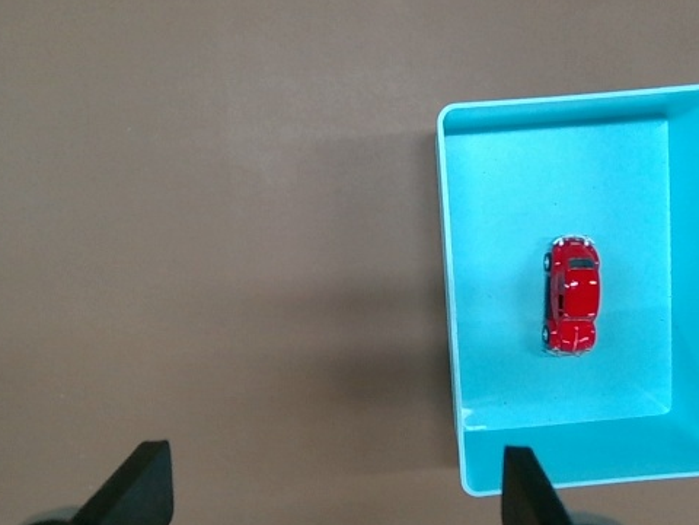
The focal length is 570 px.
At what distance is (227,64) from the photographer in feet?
1.722

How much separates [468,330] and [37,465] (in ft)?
1.483

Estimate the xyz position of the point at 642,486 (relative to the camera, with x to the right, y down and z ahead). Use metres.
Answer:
(0.299, 0.228, 0.558)

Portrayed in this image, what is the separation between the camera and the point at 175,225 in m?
0.545

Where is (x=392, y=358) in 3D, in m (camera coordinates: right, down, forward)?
(0.042, 0.093, 0.552)

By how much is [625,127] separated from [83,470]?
62.8cm

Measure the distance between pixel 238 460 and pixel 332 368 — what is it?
13.5 centimetres

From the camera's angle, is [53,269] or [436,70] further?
[53,269]

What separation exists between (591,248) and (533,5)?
0.231m

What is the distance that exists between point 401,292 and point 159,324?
237 millimetres

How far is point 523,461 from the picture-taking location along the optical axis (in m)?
0.134

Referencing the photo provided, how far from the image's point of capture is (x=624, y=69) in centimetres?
50.9

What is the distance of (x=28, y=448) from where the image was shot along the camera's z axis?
22.80 inches

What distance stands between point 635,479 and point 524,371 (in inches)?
5.29

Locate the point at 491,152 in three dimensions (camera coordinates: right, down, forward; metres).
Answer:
(0.134, -0.104, 0.524)

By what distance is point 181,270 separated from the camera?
1.805ft

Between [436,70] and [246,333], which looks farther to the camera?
[246,333]

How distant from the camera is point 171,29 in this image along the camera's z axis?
0.523 metres

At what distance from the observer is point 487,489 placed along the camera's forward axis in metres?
0.457

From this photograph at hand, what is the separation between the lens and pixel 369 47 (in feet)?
1.697
